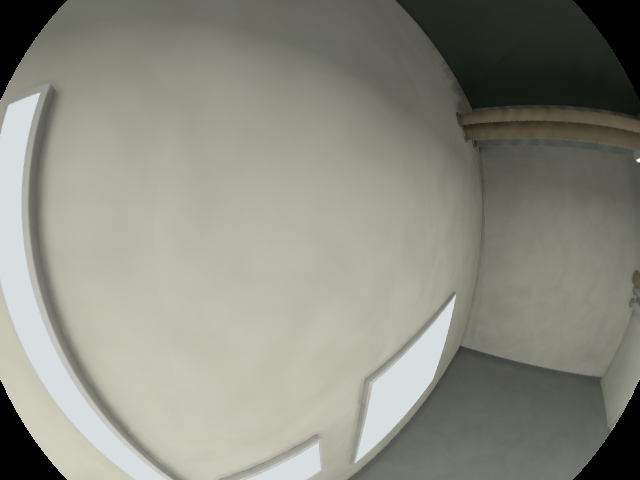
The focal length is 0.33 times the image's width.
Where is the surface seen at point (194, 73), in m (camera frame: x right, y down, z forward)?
(-0.249, -0.330, 0.270)

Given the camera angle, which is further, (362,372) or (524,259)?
(524,259)

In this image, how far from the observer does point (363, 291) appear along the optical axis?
0.663m

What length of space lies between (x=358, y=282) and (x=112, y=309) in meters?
0.640

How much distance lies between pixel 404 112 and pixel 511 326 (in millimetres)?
3659

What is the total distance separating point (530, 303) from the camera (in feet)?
6.419

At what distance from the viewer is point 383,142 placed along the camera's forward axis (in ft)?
2.176

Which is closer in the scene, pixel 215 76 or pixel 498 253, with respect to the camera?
pixel 215 76

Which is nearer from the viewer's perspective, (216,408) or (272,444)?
(216,408)

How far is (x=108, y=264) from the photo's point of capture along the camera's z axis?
22.6cm

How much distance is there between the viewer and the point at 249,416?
1.383 ft

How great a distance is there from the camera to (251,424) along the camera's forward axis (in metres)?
0.425

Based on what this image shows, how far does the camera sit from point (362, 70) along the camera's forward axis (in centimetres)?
56.8

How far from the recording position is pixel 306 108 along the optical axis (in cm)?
45.0

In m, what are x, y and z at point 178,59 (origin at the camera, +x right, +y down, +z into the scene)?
(-0.282, -0.360, 0.238)

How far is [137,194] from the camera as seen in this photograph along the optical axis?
254 mm

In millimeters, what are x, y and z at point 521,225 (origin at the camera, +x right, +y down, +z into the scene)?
(2957, -213, 2072)

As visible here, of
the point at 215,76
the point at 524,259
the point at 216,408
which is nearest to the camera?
the point at 215,76

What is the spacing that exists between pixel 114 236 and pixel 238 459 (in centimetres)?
76.8

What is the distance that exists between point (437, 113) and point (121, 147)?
154.8 centimetres

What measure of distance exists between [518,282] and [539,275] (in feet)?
1.256

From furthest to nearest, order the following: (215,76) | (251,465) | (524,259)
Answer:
(524,259), (251,465), (215,76)

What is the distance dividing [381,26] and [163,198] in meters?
1.223
